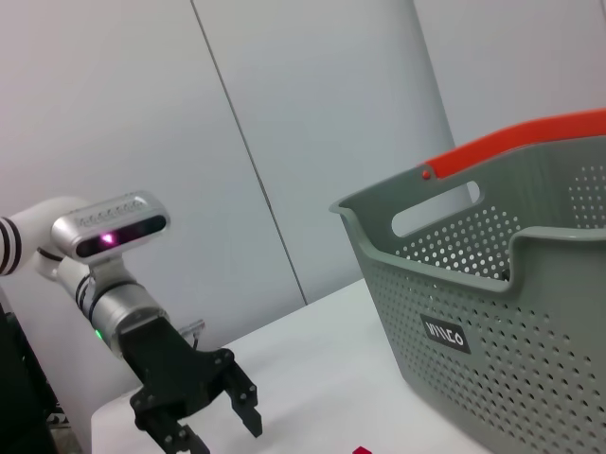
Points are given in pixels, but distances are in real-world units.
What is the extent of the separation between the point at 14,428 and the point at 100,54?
51.8 centimetres

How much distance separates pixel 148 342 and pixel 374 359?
261 mm

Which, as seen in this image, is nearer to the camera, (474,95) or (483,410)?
(483,410)

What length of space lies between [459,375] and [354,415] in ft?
0.53

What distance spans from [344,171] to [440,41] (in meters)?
0.25

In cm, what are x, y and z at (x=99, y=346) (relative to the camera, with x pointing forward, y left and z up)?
(86.2, 31.1, -17.6)

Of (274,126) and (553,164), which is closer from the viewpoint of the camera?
(553,164)

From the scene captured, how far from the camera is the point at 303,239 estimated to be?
94.5 centimetres

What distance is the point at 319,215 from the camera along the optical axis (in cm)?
94.8

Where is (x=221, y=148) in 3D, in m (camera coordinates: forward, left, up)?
(0.885, 0.135, 0.124)

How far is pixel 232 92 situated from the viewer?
879 mm

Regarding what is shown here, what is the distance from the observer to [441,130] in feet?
3.25

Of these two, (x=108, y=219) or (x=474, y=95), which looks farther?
(x=474, y=95)

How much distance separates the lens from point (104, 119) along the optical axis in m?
0.83

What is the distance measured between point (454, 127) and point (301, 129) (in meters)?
0.25

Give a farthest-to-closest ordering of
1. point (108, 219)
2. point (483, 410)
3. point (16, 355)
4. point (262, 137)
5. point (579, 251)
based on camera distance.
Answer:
point (262, 137)
point (16, 355)
point (108, 219)
point (483, 410)
point (579, 251)

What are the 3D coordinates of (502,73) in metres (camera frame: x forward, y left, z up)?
(0.757, -0.254, 0.204)

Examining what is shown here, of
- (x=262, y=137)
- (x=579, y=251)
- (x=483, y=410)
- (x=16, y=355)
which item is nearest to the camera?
(x=579, y=251)

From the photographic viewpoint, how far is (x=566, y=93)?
660 millimetres

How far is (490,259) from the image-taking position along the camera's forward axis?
0.64m

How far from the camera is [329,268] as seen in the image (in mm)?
965

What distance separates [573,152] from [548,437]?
0.33 metres

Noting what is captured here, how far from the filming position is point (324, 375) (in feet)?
2.17
